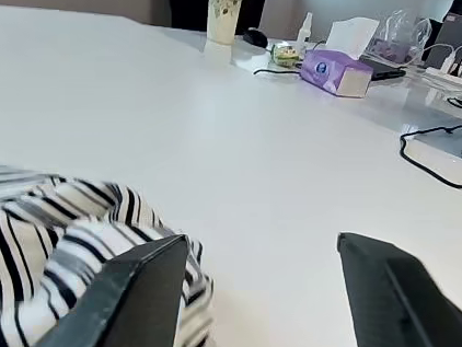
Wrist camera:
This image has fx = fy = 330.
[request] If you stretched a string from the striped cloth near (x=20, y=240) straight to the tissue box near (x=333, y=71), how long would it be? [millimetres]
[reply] Roughly 641 millimetres.
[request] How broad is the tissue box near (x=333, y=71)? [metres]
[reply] Roughly 0.085 metres.
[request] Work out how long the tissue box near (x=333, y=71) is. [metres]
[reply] It measures roughly 0.144 metres.
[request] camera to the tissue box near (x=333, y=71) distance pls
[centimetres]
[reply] Around 67.0 centimetres.
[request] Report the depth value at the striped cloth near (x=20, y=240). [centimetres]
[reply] It's 17.7 centimetres away.
